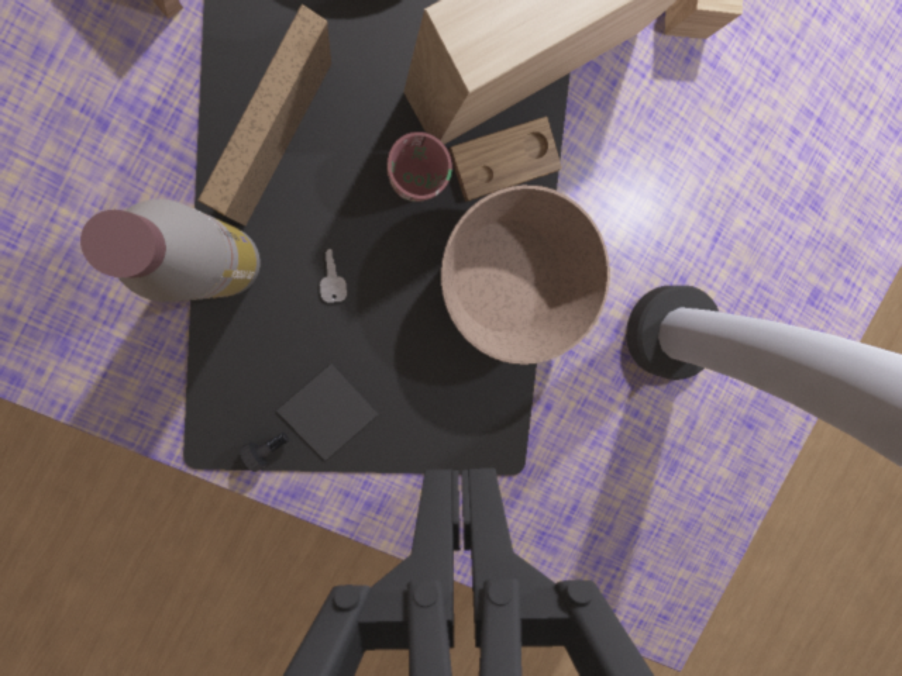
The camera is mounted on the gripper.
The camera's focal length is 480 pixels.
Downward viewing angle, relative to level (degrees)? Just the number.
77

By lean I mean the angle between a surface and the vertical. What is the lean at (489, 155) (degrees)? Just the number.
90

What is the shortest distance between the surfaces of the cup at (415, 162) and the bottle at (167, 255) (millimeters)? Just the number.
116

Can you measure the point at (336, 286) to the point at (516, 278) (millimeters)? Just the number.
156

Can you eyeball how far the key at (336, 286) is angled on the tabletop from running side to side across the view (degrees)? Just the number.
87

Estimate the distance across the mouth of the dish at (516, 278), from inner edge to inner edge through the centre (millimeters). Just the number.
133

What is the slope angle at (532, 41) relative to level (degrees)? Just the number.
0

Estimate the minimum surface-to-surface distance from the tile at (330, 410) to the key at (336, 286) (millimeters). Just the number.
52

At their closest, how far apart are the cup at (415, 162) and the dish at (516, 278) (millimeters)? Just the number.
26

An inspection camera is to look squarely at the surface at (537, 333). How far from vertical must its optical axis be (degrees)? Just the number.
68

